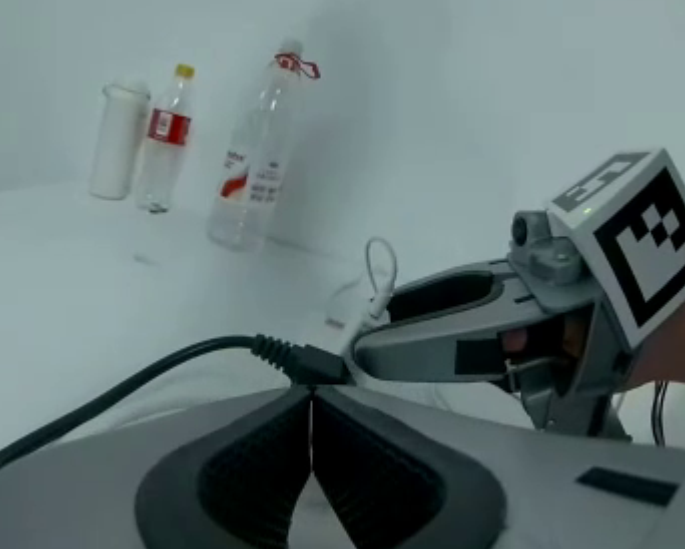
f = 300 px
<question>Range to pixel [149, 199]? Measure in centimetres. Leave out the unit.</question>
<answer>44.2</answer>
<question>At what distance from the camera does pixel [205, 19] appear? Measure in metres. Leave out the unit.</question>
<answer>0.367</answer>
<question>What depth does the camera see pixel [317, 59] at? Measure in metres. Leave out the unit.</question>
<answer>0.423</answer>
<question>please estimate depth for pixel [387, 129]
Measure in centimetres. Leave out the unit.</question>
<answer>48.1</answer>
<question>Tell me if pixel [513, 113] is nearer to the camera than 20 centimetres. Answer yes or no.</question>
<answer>No</answer>
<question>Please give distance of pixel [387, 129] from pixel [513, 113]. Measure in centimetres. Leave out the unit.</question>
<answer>25.6</answer>
